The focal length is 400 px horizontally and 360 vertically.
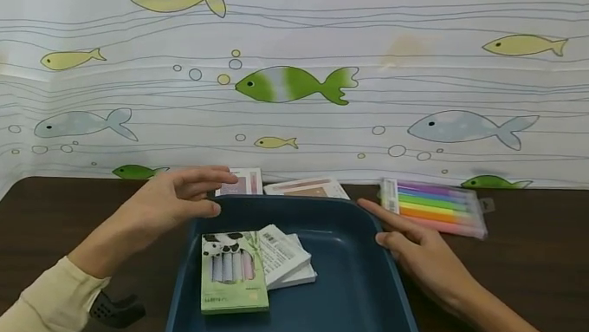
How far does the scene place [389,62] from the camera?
588 millimetres

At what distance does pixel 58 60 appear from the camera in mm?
485

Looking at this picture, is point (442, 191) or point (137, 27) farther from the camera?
point (442, 191)

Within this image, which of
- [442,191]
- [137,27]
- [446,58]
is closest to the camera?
[137,27]

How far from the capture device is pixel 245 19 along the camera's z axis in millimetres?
514

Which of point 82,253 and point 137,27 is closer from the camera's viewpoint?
point 82,253

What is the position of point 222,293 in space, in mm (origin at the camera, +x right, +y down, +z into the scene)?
(-87, 167, 487)

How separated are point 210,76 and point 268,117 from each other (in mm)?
122

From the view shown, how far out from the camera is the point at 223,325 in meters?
0.494

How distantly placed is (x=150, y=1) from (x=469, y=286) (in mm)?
520

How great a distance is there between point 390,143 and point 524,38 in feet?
0.759

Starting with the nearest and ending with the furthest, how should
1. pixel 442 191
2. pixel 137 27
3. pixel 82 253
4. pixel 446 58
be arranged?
1. pixel 82 253
2. pixel 137 27
3. pixel 446 58
4. pixel 442 191

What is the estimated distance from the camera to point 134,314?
15.89 inches

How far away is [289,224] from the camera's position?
613 mm

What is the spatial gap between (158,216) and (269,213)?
0.764 ft

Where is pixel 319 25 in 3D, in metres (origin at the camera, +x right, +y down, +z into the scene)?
(0.033, -0.207, 0.534)

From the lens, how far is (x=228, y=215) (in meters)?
0.611

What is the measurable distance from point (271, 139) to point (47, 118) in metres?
0.364

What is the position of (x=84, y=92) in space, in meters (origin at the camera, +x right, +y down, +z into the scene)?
(-0.308, -0.118, 0.539)

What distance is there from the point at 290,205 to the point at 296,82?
20.8 centimetres

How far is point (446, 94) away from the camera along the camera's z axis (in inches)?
24.81

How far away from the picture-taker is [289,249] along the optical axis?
56.3 cm
